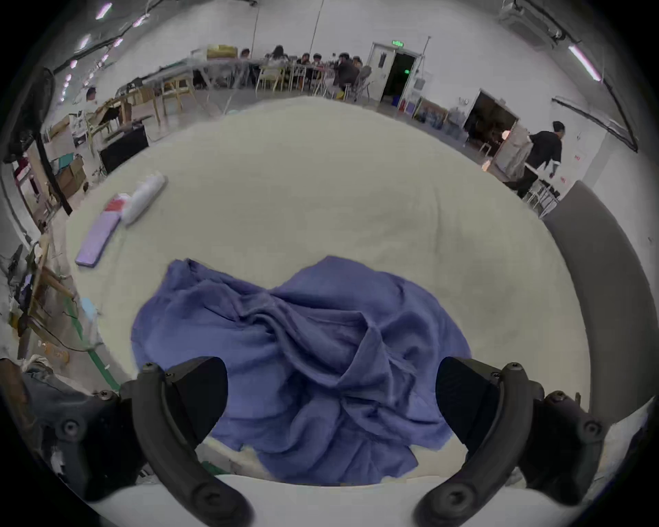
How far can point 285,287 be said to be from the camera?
209mm

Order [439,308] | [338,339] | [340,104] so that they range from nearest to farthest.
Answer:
[338,339], [439,308], [340,104]

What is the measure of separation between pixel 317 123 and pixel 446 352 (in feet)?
2.363

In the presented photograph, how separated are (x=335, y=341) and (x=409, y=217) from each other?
0.861 ft

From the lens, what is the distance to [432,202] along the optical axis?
1.278 feet

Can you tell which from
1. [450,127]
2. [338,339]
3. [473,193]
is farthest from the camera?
[450,127]

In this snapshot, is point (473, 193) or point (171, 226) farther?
point (473, 193)

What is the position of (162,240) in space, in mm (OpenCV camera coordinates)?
(-235, -33, 206)

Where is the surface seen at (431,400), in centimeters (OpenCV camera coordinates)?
(11.4, 15.2, 16.3)

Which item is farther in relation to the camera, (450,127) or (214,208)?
(450,127)

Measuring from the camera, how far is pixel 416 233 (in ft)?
1.018

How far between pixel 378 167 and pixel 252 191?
12.00 inches

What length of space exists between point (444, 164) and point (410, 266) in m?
0.616

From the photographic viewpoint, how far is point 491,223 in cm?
43.1

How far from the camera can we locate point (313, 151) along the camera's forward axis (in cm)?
41.4

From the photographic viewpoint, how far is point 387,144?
567 mm

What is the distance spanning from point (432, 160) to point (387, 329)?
2.248 feet

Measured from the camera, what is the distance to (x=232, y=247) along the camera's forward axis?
225 millimetres

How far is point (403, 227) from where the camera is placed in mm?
311

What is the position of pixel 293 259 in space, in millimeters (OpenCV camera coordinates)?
(-43, -5, 233)

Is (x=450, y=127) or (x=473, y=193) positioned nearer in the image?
(x=473, y=193)

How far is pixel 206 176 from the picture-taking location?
0.298 m

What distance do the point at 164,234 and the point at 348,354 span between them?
288mm
